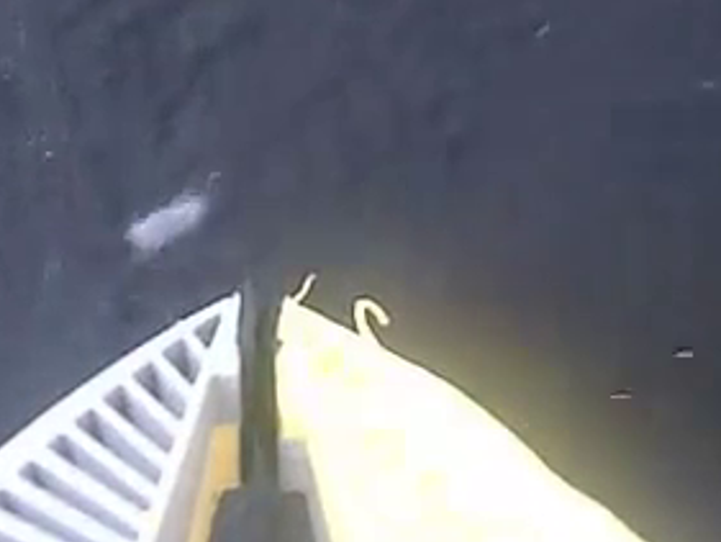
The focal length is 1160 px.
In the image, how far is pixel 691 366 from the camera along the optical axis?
18.0 cm

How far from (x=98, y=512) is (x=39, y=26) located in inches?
4.70

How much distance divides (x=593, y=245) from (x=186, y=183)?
0.067m

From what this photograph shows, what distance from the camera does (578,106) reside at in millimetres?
192

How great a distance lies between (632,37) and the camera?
19.6 cm

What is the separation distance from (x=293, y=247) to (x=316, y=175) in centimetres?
1.3

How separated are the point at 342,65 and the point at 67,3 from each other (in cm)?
4.9

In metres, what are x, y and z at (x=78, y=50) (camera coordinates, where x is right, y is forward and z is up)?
(-0.048, 0.196, 0.037)

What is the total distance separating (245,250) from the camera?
18.5 cm

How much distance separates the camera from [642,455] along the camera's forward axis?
17.6 cm

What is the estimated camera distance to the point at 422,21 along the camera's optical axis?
19.7 cm

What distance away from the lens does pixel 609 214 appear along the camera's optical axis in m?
0.187

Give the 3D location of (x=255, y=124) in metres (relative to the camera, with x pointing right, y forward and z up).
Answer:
(-0.017, 0.192, 0.024)

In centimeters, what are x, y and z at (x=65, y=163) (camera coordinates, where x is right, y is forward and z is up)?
(-4.8, 19.0, 1.8)

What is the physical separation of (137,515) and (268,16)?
0.117 m

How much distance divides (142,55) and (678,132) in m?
0.091

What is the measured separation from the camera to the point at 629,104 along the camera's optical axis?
0.631 feet

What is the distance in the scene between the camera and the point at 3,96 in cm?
19.3
